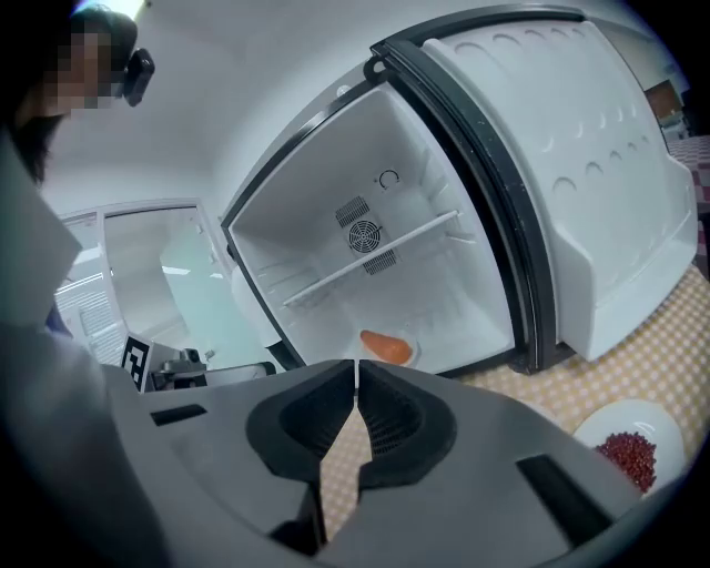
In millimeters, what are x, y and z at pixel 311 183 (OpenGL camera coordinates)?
(-92, 196, -308)

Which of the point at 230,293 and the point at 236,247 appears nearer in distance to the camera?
the point at 236,247

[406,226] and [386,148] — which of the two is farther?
[406,226]

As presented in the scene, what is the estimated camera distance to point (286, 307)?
1.145ft

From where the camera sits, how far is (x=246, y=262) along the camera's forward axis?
0.308 meters

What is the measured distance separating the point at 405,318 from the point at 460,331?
17.5 cm

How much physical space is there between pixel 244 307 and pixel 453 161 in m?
1.692

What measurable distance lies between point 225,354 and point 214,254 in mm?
928

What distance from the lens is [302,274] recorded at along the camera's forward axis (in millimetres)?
436

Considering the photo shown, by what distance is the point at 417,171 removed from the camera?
0.275 metres

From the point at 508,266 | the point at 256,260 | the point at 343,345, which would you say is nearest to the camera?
the point at 508,266

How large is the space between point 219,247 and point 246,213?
1521 mm

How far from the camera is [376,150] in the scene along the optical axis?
0.949ft

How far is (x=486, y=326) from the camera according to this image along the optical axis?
252mm

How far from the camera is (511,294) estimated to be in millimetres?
169

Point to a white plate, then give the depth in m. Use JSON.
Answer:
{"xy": [413, 346], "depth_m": 0.300}

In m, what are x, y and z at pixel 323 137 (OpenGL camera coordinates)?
(-0.049, 0.213, -0.203)

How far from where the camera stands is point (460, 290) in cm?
38.3
